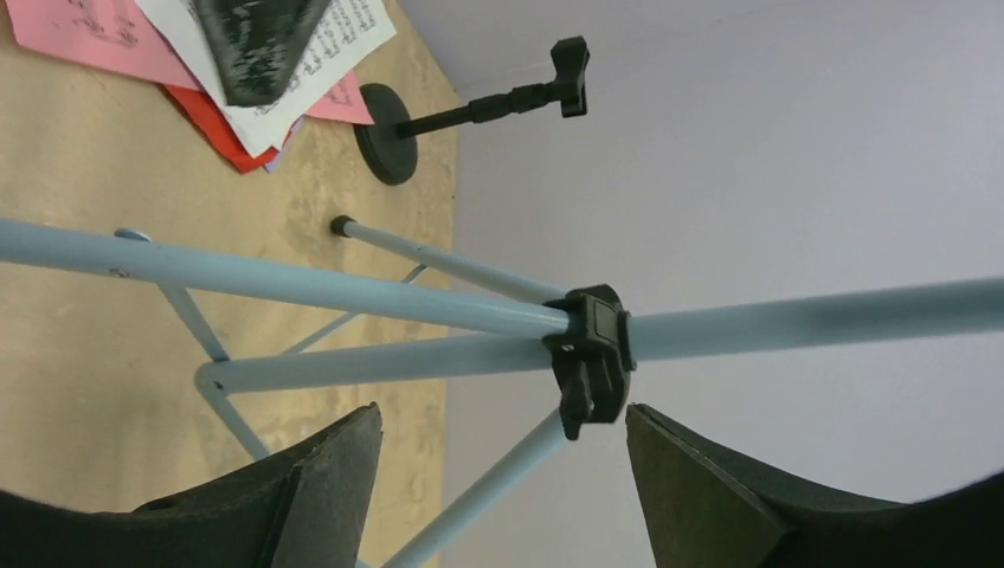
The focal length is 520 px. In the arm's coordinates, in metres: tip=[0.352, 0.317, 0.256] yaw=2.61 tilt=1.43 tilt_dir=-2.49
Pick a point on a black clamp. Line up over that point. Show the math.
Black clamp: at (594, 363)
Going straight down, the gripper lands: left of the picture
Error right in the picture ≈ 0.058 m
Error up in the picture ≈ 0.030 m
Picture right, in the arm's axes = (cos(yaw), sin(yaw)) = (cos(2.61), sin(2.61)) = (-0.862, 0.507)
Picture up, in the arm's axes = (-sin(yaw), cos(yaw)) = (-0.507, -0.862)
Move = error right × picture right + error up × picture up = 0.058 × (-0.862, 0.507) + 0.030 × (-0.507, -0.862) = (-0.065, 0.004) m
Goal = tip + move = (0.352, 0.317) + (-0.065, 0.004) = (0.287, 0.321) m
Distance to move = √((-0.065)² + 0.004²) = 0.065 m
Lined up before moving (within 0.02 m)? 0.065 ≥ 0.02, so no
